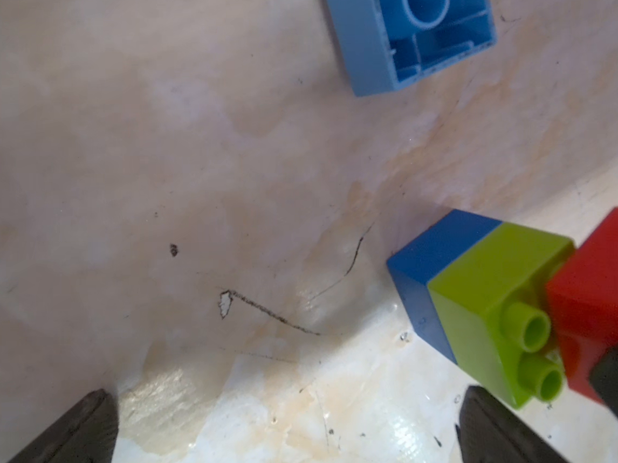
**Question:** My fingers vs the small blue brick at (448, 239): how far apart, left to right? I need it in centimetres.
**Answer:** Right by 5.2cm

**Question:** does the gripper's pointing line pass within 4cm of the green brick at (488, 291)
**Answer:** No

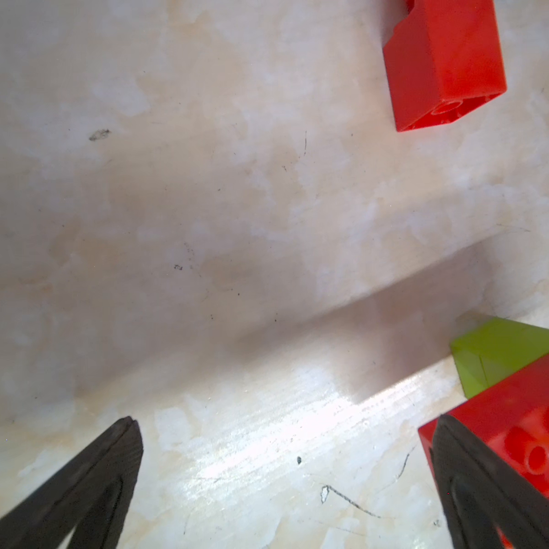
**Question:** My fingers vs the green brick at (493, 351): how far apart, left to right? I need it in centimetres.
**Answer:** Right by 9.7cm

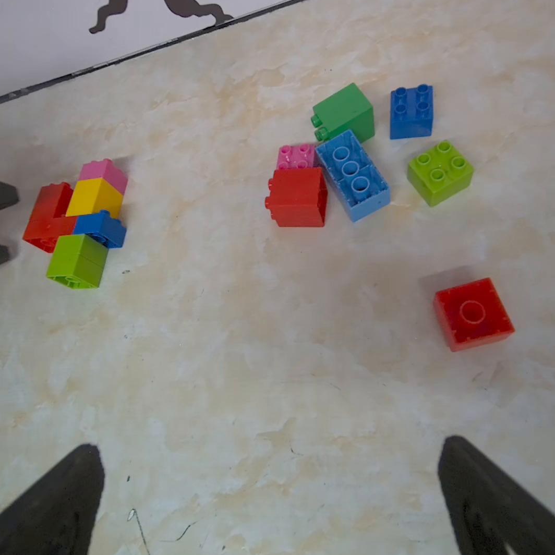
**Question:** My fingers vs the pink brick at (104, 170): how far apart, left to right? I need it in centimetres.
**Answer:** Left by 16.9cm

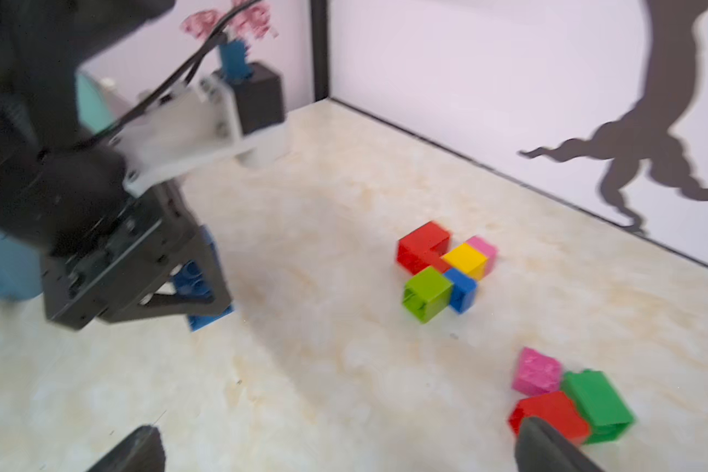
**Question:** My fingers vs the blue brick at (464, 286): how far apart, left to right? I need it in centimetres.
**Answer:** Right by 12.3cm

